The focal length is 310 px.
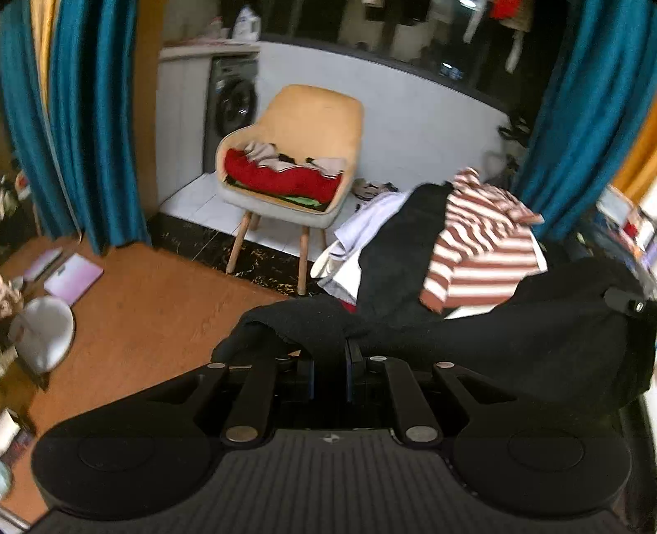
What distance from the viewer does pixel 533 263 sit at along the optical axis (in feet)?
1.689

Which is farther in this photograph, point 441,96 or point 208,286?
point 441,96

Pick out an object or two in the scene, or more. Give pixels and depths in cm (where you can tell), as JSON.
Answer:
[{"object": "black garment", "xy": [514, 341], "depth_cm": 15.3}, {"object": "chair", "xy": [295, 163]}]

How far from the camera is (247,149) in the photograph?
44.99 inches

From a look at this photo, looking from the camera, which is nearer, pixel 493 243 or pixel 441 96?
pixel 493 243

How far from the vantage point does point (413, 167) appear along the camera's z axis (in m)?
2.319

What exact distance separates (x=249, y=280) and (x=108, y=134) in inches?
35.33

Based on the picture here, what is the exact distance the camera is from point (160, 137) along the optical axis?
139.0 centimetres

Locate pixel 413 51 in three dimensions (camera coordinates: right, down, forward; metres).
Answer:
(0.641, -1.651, 1.850)

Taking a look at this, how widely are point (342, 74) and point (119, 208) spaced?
1.814 m

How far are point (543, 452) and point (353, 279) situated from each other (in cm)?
55.6

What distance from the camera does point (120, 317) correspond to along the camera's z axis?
0.989 m

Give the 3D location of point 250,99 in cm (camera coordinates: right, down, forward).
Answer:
(-61.4, -132.1, 209.4)

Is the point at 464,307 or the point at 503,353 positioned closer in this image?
the point at 503,353

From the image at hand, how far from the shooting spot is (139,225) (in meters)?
1.195

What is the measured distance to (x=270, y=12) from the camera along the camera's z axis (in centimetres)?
184.1

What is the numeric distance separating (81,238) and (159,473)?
1692 mm

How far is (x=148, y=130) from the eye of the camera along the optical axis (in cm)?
122.5
